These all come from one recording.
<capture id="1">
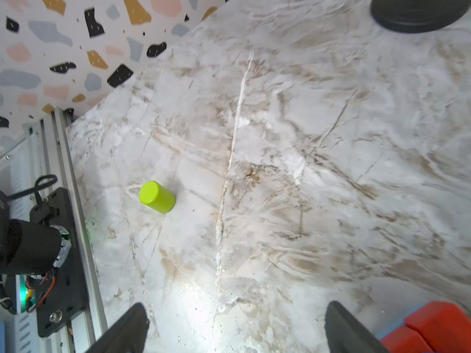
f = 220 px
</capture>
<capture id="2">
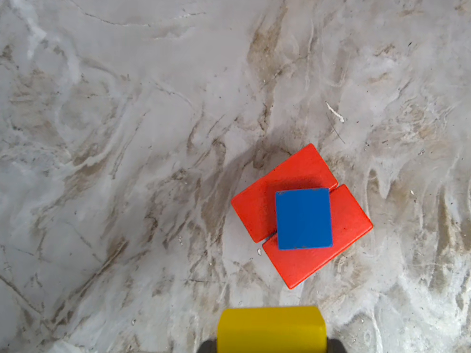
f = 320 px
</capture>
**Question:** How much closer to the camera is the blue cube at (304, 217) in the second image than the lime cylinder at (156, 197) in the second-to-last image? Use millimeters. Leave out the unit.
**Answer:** 92

